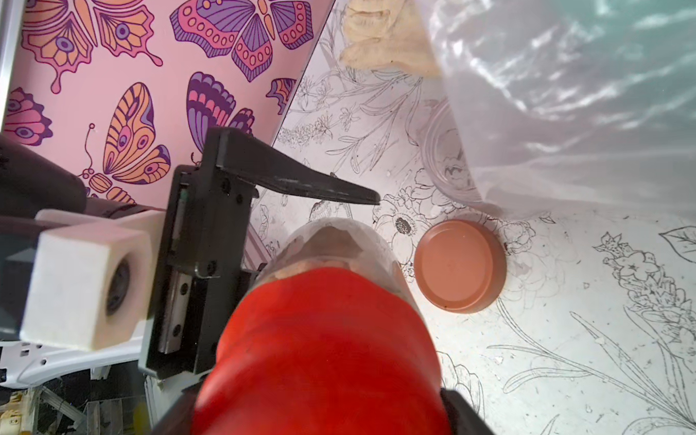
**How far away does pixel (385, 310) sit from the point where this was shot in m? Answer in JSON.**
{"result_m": 0.092}

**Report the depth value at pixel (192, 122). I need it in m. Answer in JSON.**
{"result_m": 0.606}

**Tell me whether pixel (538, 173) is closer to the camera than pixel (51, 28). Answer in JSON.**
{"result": true}

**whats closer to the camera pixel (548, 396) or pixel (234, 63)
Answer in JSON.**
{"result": "pixel (548, 396)"}

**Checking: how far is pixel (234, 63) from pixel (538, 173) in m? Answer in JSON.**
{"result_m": 0.620}

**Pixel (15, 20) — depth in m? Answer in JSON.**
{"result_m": 0.396}

